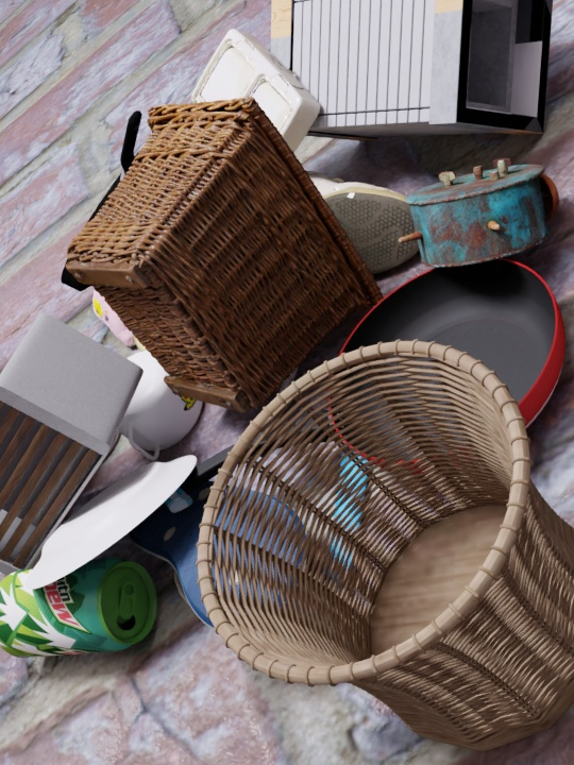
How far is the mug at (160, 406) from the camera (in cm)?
101.9
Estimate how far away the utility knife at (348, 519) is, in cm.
81.9
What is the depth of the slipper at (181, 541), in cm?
85.7
